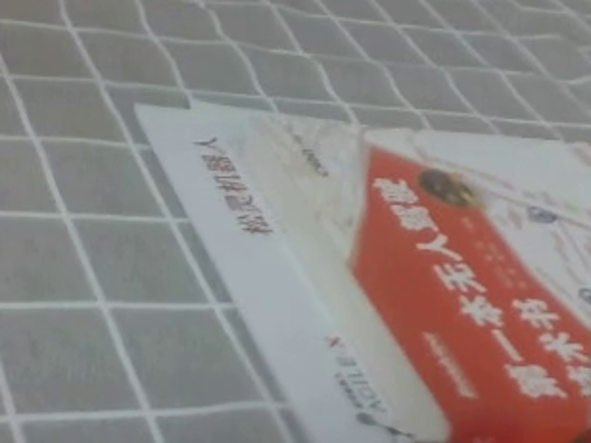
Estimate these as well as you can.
- please estimate depth for the spot at [344, 89]
Use a full sentence.
- The distance from the camera to the spot at [344, 89] is 56.1 cm.
- Which is closer: the spot at [532, 35], the spot at [106, 25]? Use a full sentence.
- Comparing the spot at [532, 35] and the spot at [106, 25], the smaller distance from the camera belongs to the spot at [106, 25].
- nearer the camera? the spot at [165, 302] or the spot at [250, 185]
Use a full sentence.
- Measured from the camera, the closer of the spot at [165, 302] and the spot at [250, 185] is the spot at [165, 302].
